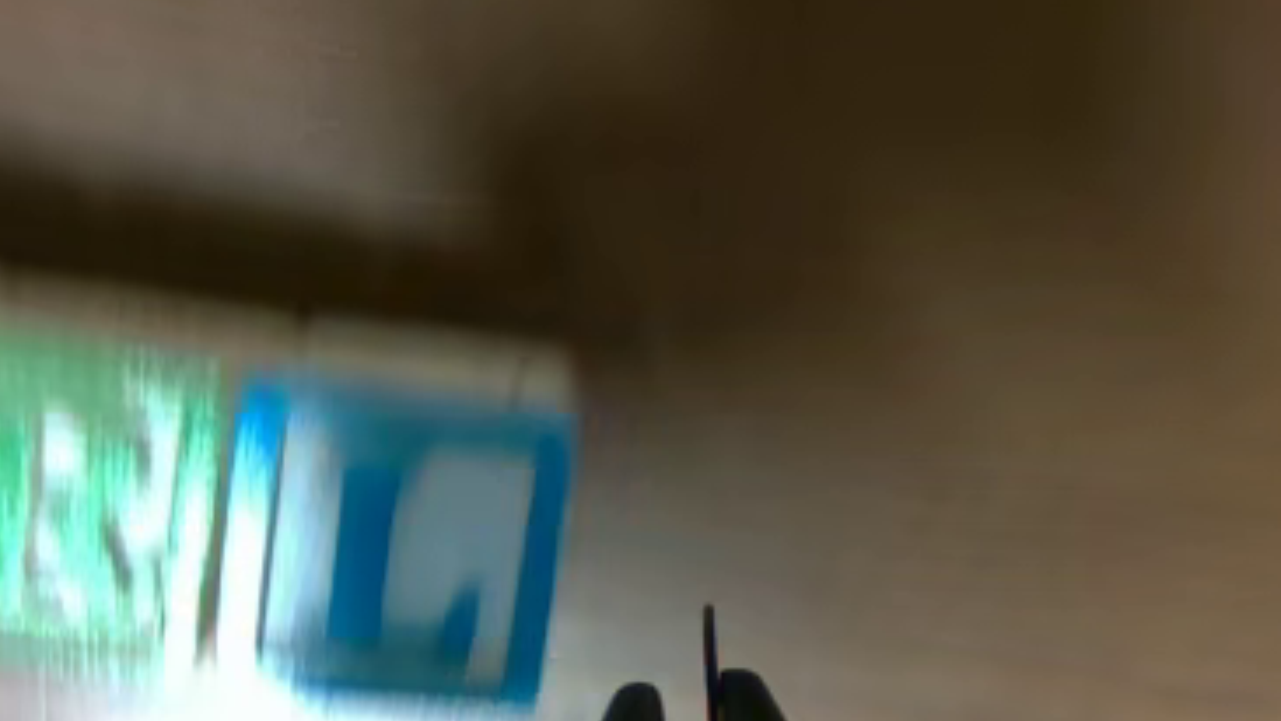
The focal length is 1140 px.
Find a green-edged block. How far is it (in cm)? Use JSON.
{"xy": [43, 439], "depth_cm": 9.6}
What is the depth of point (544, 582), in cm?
10.3
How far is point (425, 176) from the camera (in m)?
0.125
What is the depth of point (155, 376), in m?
0.096
